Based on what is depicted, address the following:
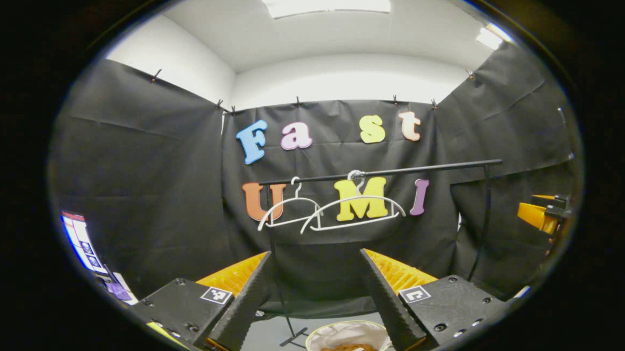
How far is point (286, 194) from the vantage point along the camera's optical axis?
0.97m

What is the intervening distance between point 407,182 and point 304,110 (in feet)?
2.66

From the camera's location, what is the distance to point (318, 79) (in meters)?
1.52

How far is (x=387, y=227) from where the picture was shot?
882 millimetres

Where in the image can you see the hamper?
[318, 341]

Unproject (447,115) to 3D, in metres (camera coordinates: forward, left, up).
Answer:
(0.773, -0.829, 0.433)

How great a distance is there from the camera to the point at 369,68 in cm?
139.6

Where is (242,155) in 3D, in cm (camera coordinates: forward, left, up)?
(104.4, 44.5, 14.3)

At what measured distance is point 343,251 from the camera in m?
0.87

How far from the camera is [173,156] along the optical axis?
84.1 centimetres

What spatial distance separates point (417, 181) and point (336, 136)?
566mm

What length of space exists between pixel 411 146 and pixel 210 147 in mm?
1362

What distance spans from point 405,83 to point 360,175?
157.1 centimetres

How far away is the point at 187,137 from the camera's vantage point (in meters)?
0.94

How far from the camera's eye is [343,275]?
2.806 ft
